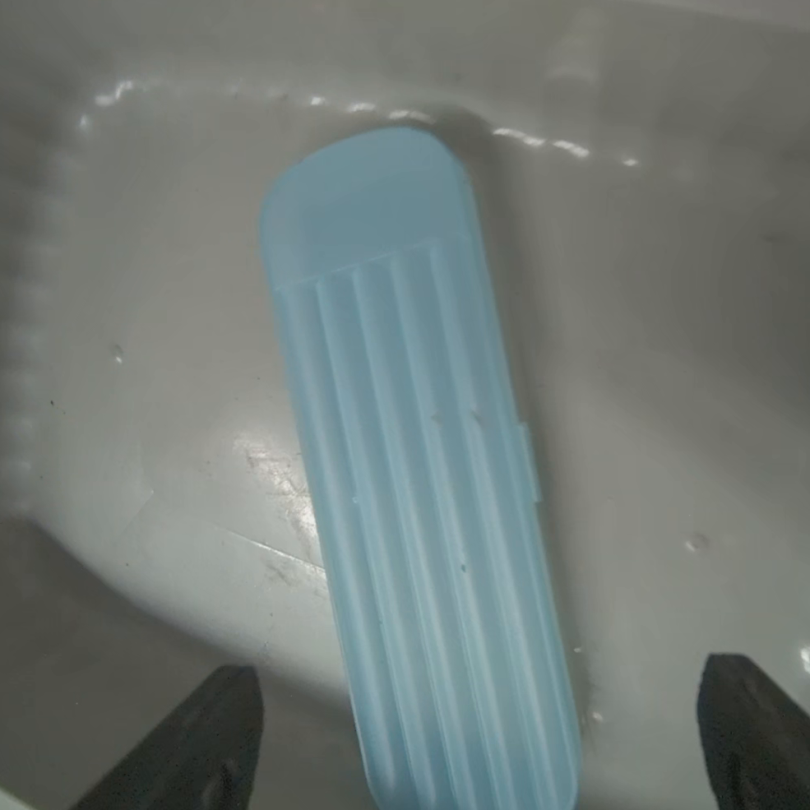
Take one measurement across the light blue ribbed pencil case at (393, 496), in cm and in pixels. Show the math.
Actual span ≈ 7.0 cm
Edge pixels: (314, 512), (535, 468)
Apparent span = sqrt((535 - 314)^2 + (512 - 468)^2) = 225 px
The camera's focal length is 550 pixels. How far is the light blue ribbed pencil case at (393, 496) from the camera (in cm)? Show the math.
Distance = focal length * actual span / apparent span = 550 * 7.0 / 225 = 17.1 cm
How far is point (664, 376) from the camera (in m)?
0.178
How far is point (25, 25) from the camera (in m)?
0.187
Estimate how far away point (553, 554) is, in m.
0.188
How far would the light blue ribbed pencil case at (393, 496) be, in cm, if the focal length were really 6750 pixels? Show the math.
Distance = focal length * actual span / apparent span = 6750 * 7.0 / 225 = 210.0 cm
